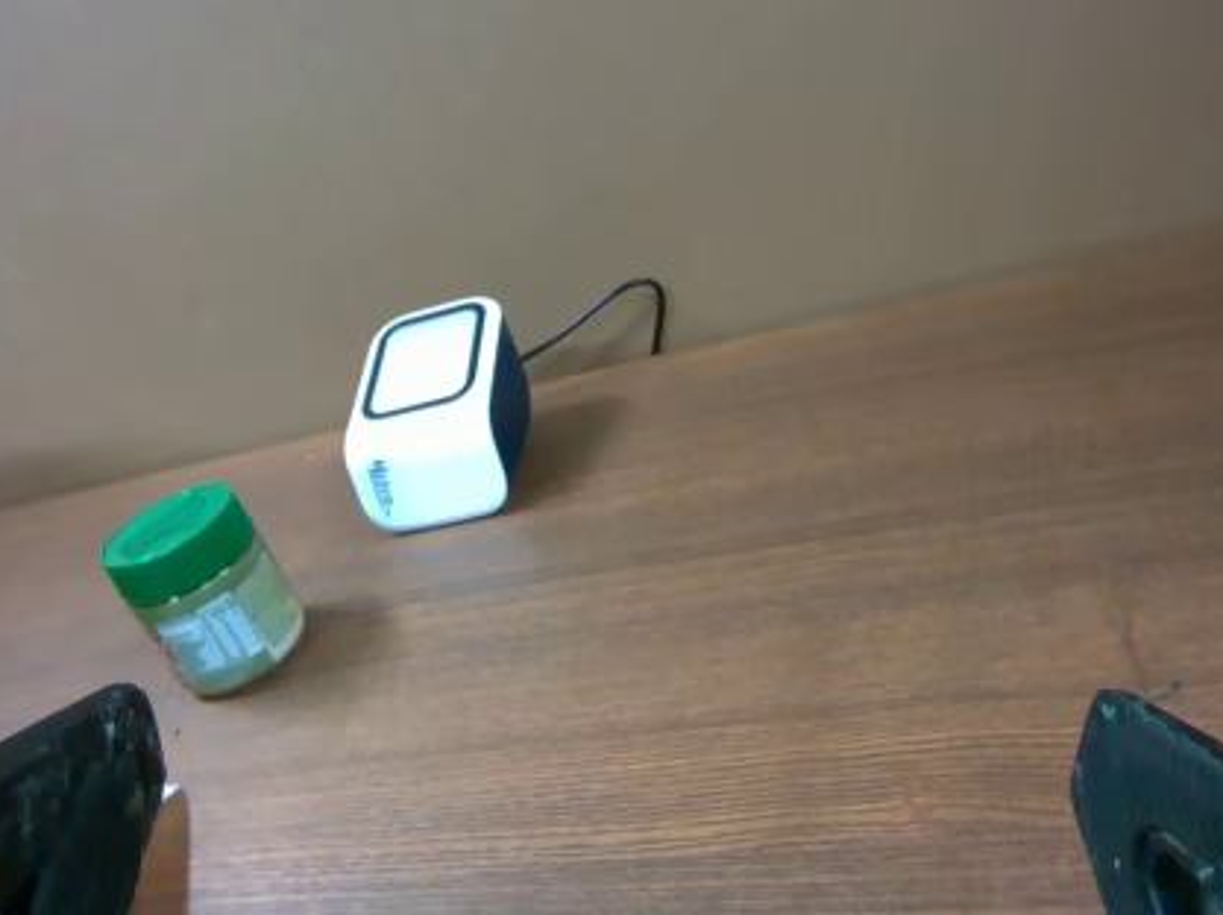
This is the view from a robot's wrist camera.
### If something were placed exactly halfway between the green-lidded jar and the white barcode scanner, would it appear to the left of the green-lidded jar?
A) no
B) yes
A) no

### If you stood opposite the camera facing the lens, which side is the green-lidded jar on, right or left?
A) left
B) right
B) right

### Picture a shutter sliding down over the image from the top. Which gets covered first: the green-lidded jar or the white barcode scanner?
A) the green-lidded jar
B) the white barcode scanner
B) the white barcode scanner

### Which has less clearance from the photo's bottom edge, the white barcode scanner or the green-lidded jar?
A) the green-lidded jar
B) the white barcode scanner
A) the green-lidded jar

